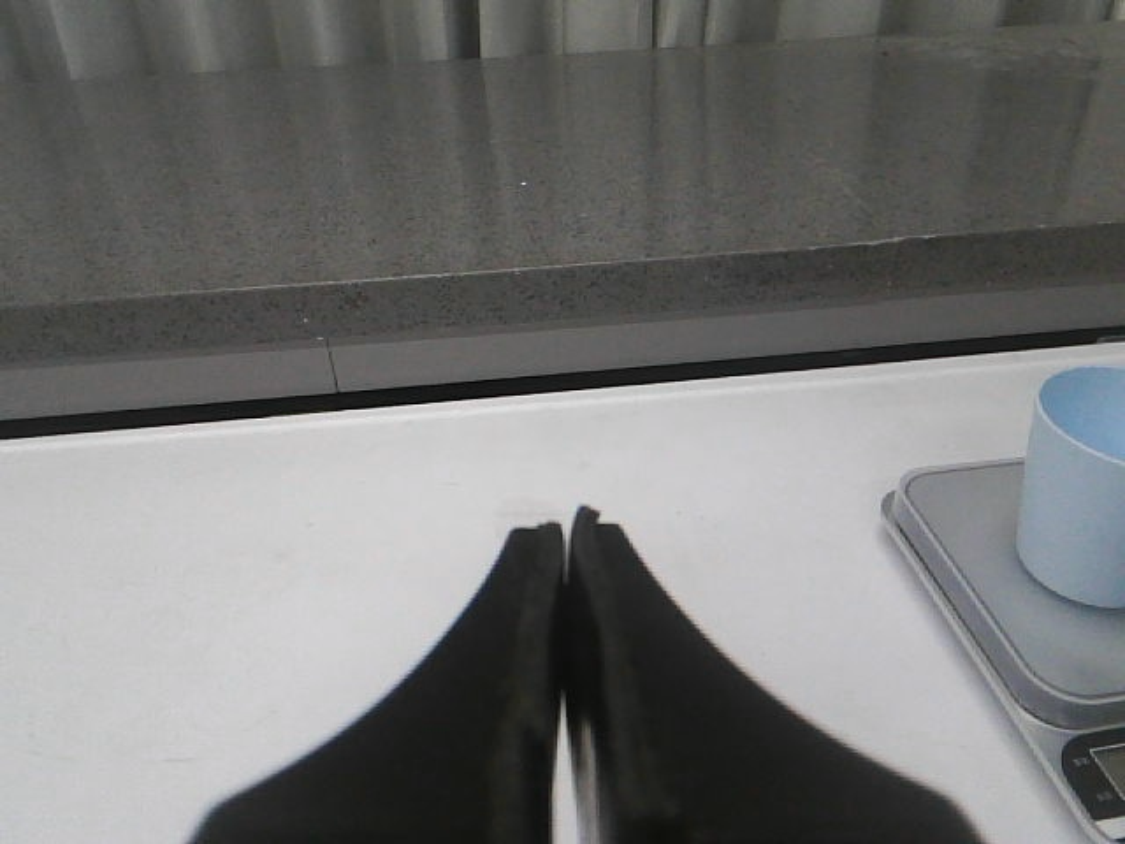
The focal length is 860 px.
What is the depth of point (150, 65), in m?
1.066
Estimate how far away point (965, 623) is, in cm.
38.0
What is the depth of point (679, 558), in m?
0.455
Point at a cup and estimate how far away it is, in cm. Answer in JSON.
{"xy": [1073, 500], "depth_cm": 34.1}
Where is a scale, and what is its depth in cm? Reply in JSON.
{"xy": [1048, 651], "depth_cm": 34.9}
